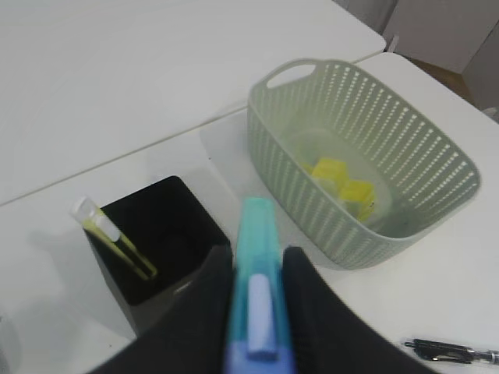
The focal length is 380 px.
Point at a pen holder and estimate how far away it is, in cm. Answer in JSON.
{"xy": [161, 217], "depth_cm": 27.1}
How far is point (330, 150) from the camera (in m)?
0.48
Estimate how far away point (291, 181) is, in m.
0.35
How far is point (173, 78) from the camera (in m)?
0.52
